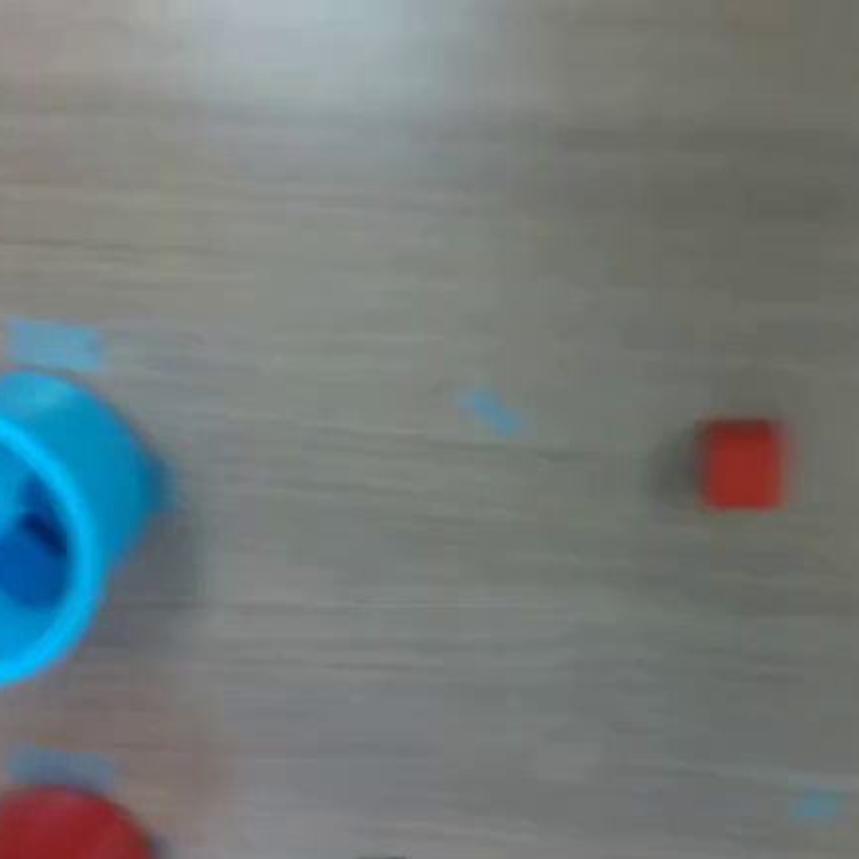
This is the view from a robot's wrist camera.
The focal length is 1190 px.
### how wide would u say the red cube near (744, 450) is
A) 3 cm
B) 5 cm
A)

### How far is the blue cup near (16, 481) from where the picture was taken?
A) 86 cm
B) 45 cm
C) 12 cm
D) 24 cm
B)

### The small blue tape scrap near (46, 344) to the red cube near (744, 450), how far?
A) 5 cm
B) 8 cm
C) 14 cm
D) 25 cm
D)

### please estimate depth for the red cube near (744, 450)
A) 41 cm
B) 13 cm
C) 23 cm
A)

